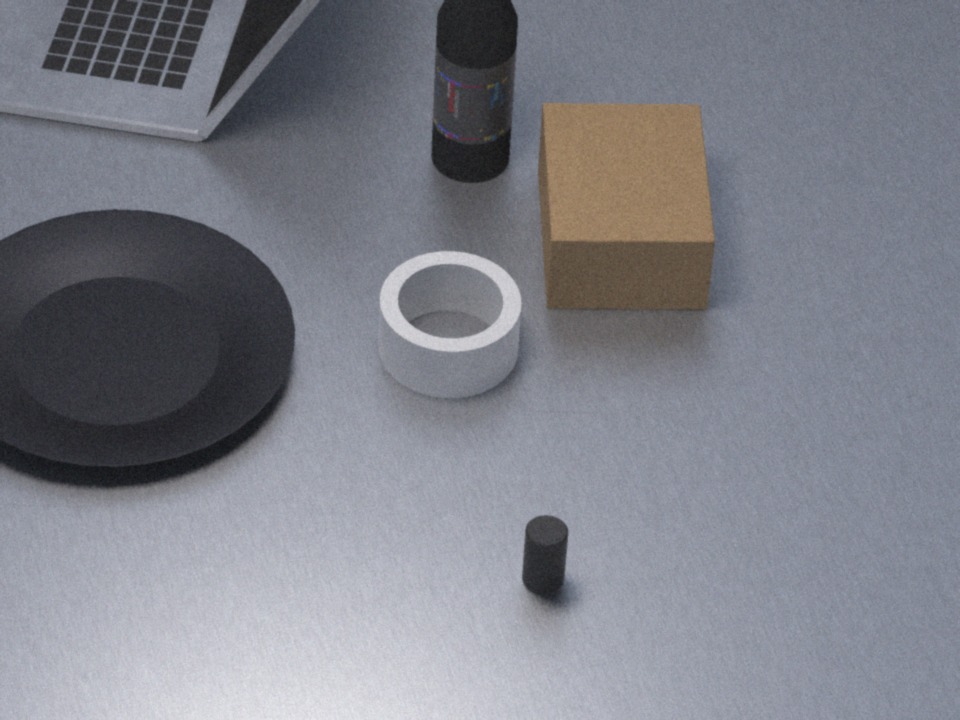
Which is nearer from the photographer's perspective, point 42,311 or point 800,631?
point 800,631

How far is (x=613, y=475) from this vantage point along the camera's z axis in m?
2.637

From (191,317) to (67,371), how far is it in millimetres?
103

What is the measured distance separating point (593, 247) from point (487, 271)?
0.258ft

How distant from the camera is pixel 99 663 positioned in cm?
250.0

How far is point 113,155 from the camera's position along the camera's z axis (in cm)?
284.5

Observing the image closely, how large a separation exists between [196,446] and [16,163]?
342 millimetres

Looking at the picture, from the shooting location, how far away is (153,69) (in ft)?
9.506

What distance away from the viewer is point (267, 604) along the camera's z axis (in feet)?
8.338

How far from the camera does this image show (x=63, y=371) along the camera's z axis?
2.680 meters

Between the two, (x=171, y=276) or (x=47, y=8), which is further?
(x=47, y=8)

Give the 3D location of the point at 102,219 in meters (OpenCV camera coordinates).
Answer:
(-0.279, -0.104, 2.769)

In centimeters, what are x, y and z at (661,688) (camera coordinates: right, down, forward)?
(12.1, 22.0, 250.4)

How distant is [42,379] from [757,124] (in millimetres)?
606

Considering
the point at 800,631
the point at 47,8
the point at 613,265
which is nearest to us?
the point at 800,631

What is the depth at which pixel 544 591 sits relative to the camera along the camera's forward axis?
8.381ft

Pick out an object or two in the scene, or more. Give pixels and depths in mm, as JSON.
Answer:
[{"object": "cylinder", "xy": [545, 554], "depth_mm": 2527}]

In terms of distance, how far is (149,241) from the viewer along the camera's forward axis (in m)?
2.763
